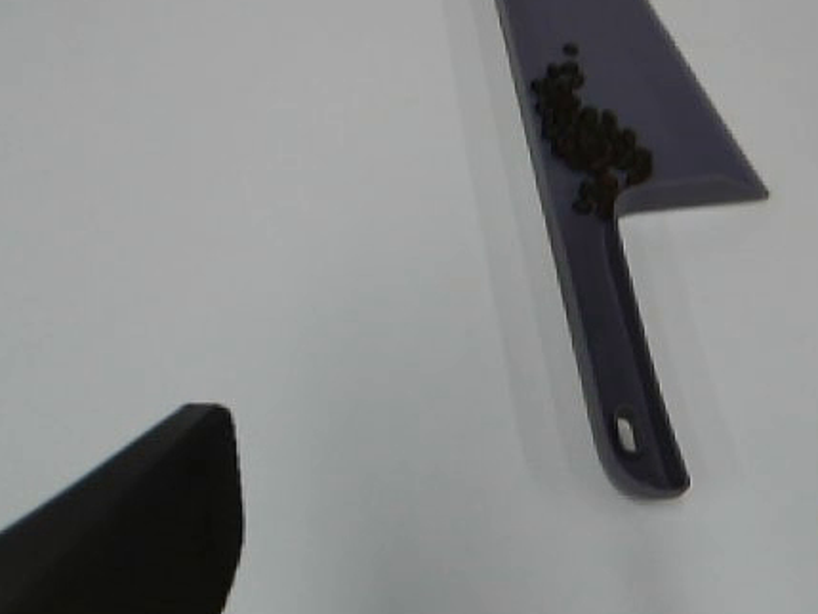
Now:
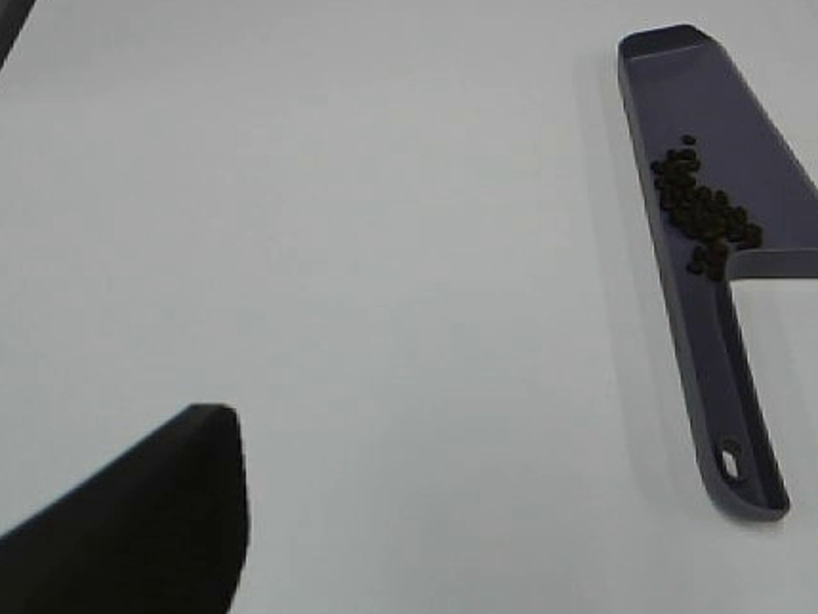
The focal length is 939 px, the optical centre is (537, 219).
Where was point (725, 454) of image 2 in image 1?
[621, 424]
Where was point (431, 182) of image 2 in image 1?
[280, 123]
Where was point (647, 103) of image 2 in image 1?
[522, 6]
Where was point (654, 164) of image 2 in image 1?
[534, 84]
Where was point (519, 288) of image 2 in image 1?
[389, 249]
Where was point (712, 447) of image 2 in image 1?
[604, 417]
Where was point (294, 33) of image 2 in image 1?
out of view
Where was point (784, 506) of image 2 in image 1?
[683, 481]
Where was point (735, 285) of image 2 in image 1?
[624, 222]
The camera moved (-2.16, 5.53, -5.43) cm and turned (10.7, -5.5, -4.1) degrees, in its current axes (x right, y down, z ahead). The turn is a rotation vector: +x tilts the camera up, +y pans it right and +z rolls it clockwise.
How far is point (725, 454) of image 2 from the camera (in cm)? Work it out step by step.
In image 1: (621, 424)
Lens distortion: small
Without the rotation = (621, 424) rotated by (-10.7, 5.5, 4.1) degrees = (699, 631)
Parallax in y = 631 - 454 = 177 px
Pixels from centre = 631 - 219 = 412 px
Depth = (focal length * move down - pixels from centre * move ahead) / parallax = (939 * 5.53 - 412 * (-5.43)) / 177 = (5192.67 - (-2237.16)) / 177 = 7429.83 / 177 = 42.0 cm
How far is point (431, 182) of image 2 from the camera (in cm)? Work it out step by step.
In image 1: (280, 123)
Lens distortion: small
Without the rotation = (280, 123) rotated by (-10.7, 5.5, 4.1) degrees = (377, 284)
Parallax in y = 284 - 182 = 102 px
Pixels from centre = 284 - 219 = 65 px
Depth = (focal length * move down - pixels from centre * move ahead) / parallax = (939 * 5.53 - 65 * (-5.43)) / 102 = (5192.67 - (-352.95)) / 102 = 5545.62 / 102 = 54.4 cm
